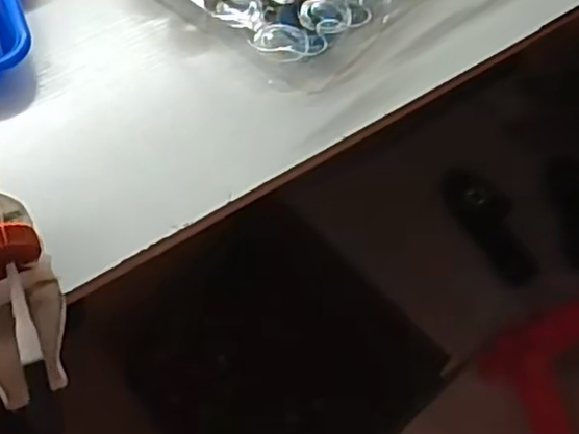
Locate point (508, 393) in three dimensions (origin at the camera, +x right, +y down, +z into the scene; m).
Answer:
(0.315, 0.263, 1.221)

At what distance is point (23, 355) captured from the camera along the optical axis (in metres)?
0.298

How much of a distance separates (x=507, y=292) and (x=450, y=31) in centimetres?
88.4

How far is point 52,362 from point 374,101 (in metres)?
0.309

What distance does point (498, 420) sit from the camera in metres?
1.236

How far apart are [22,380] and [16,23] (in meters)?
0.288

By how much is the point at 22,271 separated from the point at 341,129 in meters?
0.267

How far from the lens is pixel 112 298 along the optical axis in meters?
0.910

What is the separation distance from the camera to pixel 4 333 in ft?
0.982

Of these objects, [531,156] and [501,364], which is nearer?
[501,364]

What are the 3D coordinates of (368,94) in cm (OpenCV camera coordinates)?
(5.2, -8.9, 52.8)

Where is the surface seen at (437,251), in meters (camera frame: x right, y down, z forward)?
(0.263, 0.059, 1.453)

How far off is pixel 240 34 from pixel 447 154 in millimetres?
991

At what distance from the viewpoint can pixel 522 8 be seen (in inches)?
23.33

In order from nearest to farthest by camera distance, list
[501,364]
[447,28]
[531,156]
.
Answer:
[447,28] → [501,364] → [531,156]

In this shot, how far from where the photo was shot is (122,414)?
91.2 centimetres

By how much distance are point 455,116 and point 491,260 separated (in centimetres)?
27.9

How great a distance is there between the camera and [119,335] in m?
0.933

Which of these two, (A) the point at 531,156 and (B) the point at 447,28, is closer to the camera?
(B) the point at 447,28

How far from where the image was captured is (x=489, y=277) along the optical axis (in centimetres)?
135.5

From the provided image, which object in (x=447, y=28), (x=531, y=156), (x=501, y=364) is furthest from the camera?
(x=531, y=156)

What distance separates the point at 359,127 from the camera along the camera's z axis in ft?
1.678
